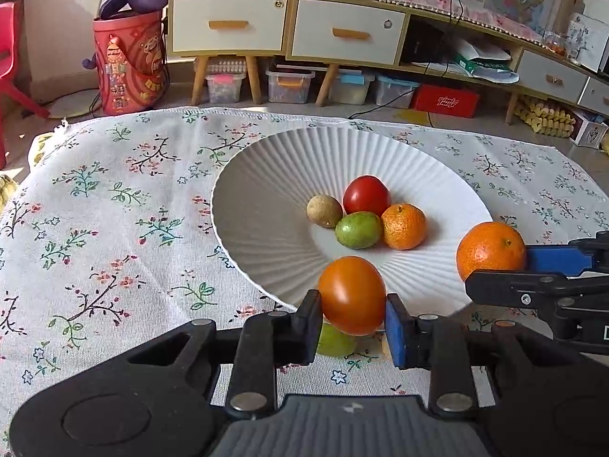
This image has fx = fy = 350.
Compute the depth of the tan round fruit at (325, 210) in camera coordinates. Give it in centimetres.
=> The tan round fruit at (325, 210) appears at a camera distance of 25.6 centimetres.
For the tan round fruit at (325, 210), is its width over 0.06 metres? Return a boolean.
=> false
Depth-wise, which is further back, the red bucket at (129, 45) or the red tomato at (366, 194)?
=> Of the red bucket at (129, 45) and the red tomato at (366, 194), the more remote from the camera is the red bucket.
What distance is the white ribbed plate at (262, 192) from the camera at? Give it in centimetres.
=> The white ribbed plate at (262, 192) sits 25.4 centimetres from the camera.
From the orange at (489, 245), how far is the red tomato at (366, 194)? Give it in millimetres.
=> A straight line from the orange at (489, 245) to the red tomato at (366, 194) would be 115 millimetres long.
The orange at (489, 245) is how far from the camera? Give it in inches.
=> The camera sees the orange at (489, 245) at a depth of 6.7 inches.
